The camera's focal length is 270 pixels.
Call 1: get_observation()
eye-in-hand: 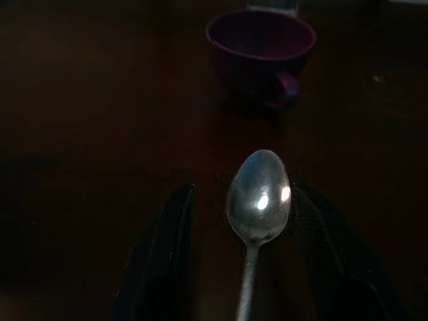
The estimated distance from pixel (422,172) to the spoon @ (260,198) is 16.0cm.
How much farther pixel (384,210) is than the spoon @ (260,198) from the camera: 4.4cm.
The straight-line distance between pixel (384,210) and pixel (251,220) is 11.1cm.
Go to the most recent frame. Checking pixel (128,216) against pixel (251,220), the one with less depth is pixel (251,220).
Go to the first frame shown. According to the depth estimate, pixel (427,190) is 20.7cm from the camera.
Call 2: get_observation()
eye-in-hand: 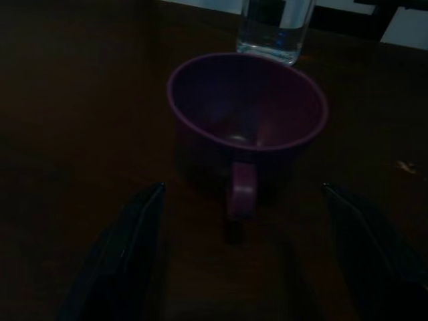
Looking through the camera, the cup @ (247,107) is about 20.4cm away.
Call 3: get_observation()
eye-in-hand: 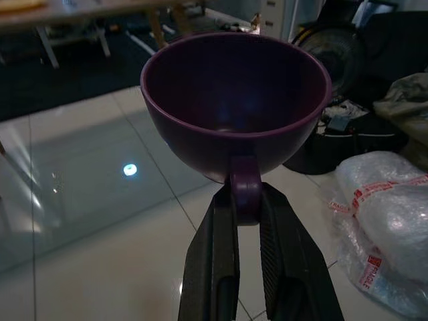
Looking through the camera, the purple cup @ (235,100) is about 16.9cm away.
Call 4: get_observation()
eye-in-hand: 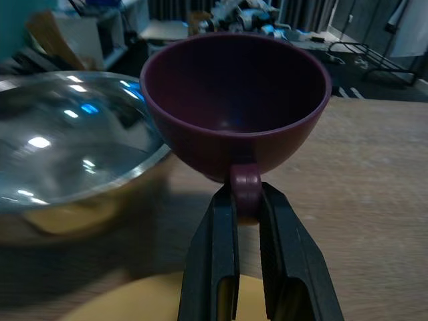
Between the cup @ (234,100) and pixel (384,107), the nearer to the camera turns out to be the cup @ (234,100).
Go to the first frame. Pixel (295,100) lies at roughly 21.8cm from the camera.
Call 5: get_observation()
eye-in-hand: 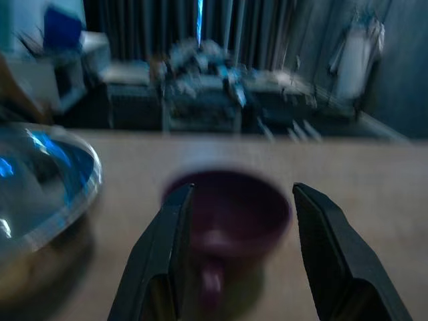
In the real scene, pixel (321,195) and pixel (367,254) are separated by 2.3cm, point to point.
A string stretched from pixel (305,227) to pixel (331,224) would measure 2.0cm.
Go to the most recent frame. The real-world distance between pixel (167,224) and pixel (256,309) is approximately 14.3cm.
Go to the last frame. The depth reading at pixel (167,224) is 7.6cm.
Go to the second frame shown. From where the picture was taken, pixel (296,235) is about 15.7cm away.
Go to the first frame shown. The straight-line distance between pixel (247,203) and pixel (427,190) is 15.4cm.
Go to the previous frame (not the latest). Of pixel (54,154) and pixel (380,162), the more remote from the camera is pixel (380,162).
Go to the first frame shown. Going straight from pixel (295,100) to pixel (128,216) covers 15.7cm.
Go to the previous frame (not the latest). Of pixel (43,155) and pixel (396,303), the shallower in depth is pixel (396,303).
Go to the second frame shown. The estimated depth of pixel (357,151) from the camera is 21.3cm.
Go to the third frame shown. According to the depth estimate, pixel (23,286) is 87.1cm from the camera.
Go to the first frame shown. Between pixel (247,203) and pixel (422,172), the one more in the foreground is pixel (247,203).
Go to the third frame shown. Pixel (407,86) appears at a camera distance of 89.0cm.
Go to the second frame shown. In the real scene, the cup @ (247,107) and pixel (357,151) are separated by 9.5cm, point to point.
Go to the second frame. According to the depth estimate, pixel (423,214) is 18.0cm from the camera.
